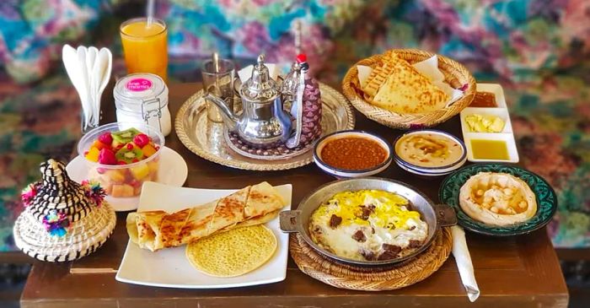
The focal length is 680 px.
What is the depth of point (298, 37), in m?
2.371
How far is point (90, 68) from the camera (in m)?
1.743
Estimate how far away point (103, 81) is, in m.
1.757
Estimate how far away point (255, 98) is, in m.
1.680
